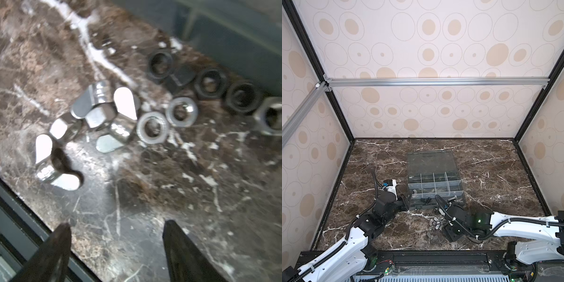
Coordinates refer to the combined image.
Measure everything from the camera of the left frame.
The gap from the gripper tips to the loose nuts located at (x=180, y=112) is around 9.2 centimetres.
